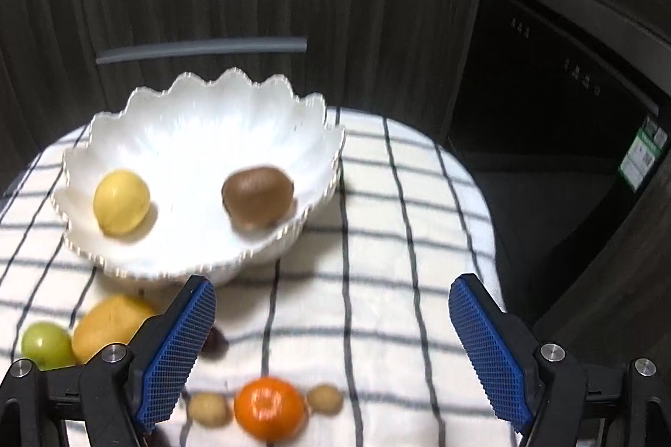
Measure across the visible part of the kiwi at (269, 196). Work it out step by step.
Real span ~ 6.2 cm
Opposite edges: (224, 208), (294, 190)
Span in the image = sqrt((294 - 224)**2 + (208 - 190)**2) = 72 px
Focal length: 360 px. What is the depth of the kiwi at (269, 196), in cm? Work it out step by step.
Depth = focal length * real span / span in the image = 360 * 6.2 / 72 = 31.0 cm
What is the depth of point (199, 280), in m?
0.10
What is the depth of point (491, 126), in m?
0.74
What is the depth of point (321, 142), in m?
0.36
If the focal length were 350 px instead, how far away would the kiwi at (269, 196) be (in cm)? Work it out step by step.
Depth = focal length * real span / span in the image = 350 * 6.2 / 72 = 30.1 cm
